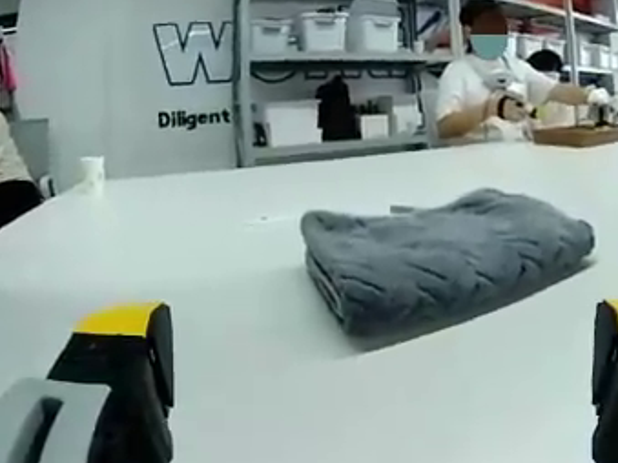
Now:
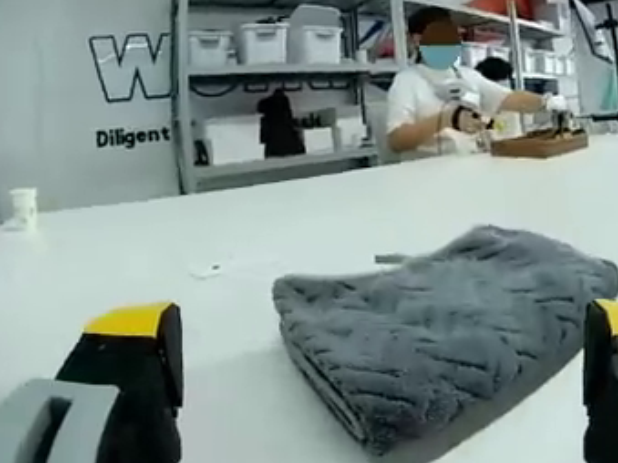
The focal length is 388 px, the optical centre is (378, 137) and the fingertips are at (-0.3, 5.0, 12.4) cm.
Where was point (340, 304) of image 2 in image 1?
[352, 234]
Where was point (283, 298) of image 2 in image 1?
[308, 226]
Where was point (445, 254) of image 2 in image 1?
[449, 208]
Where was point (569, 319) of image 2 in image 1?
[530, 258]
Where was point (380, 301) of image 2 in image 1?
[384, 235]
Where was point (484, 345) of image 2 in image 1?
[448, 262]
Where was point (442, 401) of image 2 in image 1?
[407, 296]
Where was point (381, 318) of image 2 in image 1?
[381, 245]
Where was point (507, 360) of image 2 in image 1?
[466, 276]
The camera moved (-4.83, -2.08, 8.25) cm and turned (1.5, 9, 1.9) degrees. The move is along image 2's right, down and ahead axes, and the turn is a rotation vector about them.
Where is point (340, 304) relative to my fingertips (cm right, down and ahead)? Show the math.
Same point in image 1: (352, 234)
Lens distortion: too large to triangulate
Estimated depth ≈ 25.9 cm
Right of the camera ≈ -2.7 cm
Down from the camera ≈ 12.0 cm
From the fingertips = (right, down, depth) - fingertips = (-2.7, 12.0, 25.9) - (-0.3, 5.0, 12.4) = (-2.4, 7.0, 13.5) cm
Between the fingers? no
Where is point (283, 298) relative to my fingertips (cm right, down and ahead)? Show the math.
Same point in image 1: (308, 226)
Lens distortion: too large to triangulate
Estimated depth ≈ 25.1 cm
Right of the camera ≈ -6.7 cm
Down from the camera ≈ 11.3 cm
From the fingertips = (right, down, depth) - fingertips = (-6.7, 11.3, 25.1) - (-0.3, 5.0, 12.4) = (-6.4, 6.3, 12.7) cm
Between the fingers? no
